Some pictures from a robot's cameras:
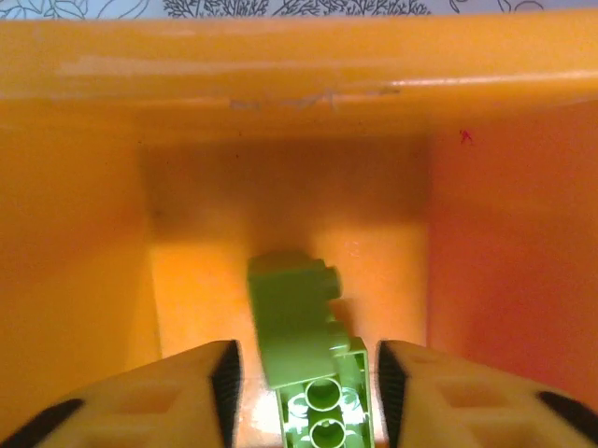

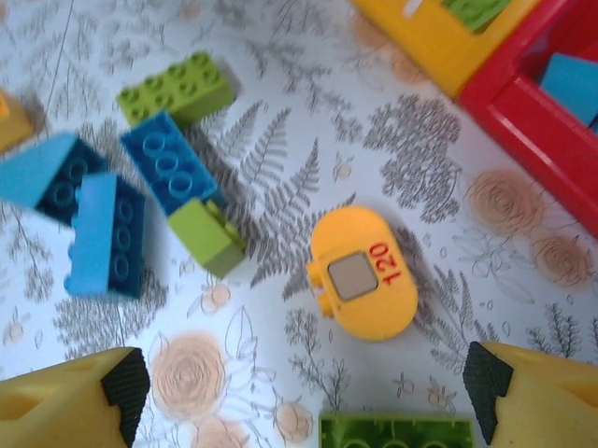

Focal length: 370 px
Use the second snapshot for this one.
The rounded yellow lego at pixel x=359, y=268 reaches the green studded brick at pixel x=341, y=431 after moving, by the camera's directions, 0.9 centimetres to the left, 6.8 centimetres down and 1.1 centimetres back.
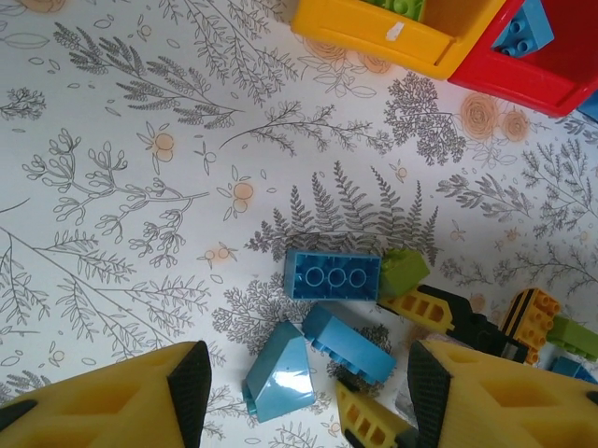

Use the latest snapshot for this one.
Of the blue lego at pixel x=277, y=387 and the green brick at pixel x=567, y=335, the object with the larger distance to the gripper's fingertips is the green brick.
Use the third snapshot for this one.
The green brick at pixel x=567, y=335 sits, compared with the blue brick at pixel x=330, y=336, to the right in the photo.
